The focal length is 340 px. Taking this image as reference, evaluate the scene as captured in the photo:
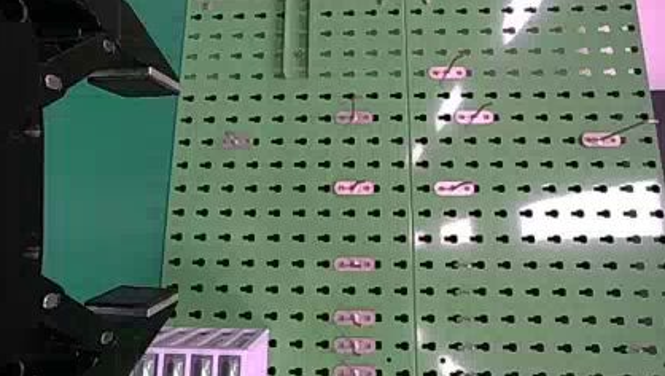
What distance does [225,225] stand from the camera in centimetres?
69.3

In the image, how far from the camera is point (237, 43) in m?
0.766

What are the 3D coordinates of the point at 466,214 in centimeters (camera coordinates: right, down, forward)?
(26.6, 5.2, 68.0)

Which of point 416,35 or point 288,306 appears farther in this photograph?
point 416,35

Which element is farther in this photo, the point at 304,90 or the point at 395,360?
the point at 304,90

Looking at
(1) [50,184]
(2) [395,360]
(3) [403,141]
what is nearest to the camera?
(1) [50,184]

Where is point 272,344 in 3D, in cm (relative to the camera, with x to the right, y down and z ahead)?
(-11.7, 30.7, 66.7)

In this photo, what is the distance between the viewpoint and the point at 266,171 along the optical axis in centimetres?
71.0

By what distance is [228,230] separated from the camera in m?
0.691

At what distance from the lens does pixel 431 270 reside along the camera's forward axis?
0.662 metres

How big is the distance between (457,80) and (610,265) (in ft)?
1.568

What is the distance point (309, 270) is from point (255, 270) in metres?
0.107

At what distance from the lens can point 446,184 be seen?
2.269 feet

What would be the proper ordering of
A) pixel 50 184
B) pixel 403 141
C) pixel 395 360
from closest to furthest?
1. pixel 50 184
2. pixel 395 360
3. pixel 403 141

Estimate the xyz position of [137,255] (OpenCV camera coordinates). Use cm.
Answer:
(-34.6, 12.0, 60.3)

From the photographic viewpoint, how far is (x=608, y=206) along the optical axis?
67.3 cm

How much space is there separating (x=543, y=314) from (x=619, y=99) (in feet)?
1.542

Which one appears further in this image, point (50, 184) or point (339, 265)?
point (339, 265)

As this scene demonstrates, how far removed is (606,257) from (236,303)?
0.721 metres

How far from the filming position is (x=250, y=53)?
760 mm

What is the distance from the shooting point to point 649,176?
681 mm

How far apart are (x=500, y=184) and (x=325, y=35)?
0.496m

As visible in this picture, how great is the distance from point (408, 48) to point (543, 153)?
0.356 metres
